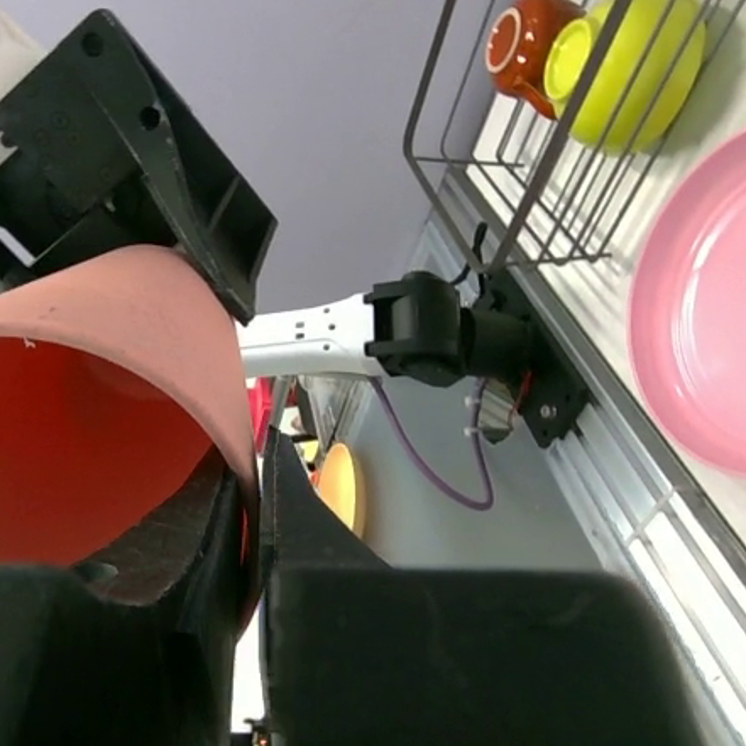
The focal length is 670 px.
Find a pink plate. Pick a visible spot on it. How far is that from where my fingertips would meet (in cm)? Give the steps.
Where the fingertips would meet: at (256, 441), depth: about 14.9 cm
Pink plate: at (719, 290), depth: about 40.6 cm
Forward = object depth - fingertip depth = 40.6 - 14.9 = 25.7 cm
Right of the fingertips: about 27.6 cm
Down from the fingertips: about -6.1 cm
Distance = sqrt(forward^2 + right^2 + down^2) = sqrt(25.7^2 + 27.6^2 + (-6.1)^2) = 38.2 cm
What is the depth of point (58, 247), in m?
0.27
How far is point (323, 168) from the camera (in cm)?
79.6
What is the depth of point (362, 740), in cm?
2.9
